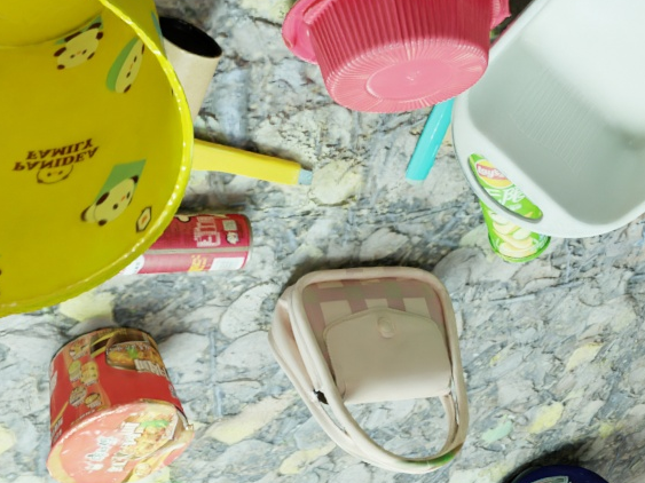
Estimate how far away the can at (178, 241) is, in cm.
97.2
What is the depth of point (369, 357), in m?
1.04
